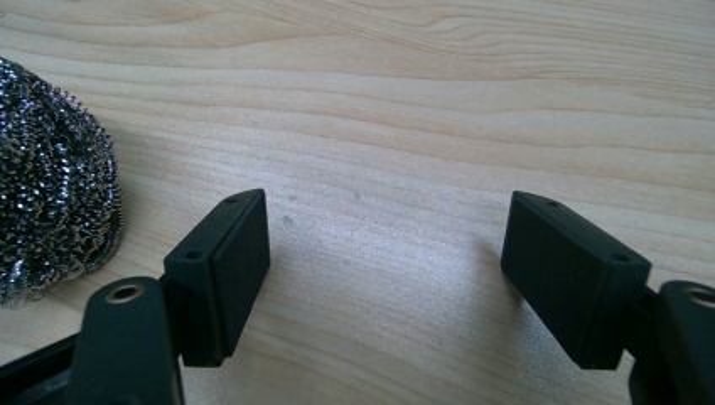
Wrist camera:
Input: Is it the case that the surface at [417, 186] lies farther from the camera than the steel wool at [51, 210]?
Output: yep
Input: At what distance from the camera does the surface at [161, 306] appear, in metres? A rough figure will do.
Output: 0.06 m, roughly.
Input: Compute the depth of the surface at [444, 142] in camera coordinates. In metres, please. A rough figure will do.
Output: Maybe 0.13 m.
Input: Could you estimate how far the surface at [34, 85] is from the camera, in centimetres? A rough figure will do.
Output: The camera is 9 cm from the surface at [34, 85].
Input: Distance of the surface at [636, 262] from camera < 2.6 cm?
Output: nope
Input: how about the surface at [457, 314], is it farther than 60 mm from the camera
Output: yep
